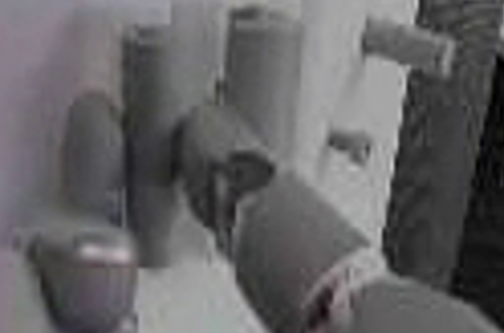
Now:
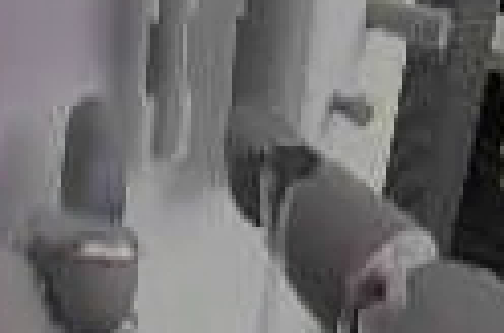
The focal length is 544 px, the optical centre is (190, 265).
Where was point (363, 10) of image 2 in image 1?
[360, 32]
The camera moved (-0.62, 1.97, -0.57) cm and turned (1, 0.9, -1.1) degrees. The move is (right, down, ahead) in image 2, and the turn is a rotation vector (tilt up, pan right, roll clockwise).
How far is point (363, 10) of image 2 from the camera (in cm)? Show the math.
In image 1: (360, 32)
Lens distortion: too large to triangulate
Depth ≈ 26.6 cm
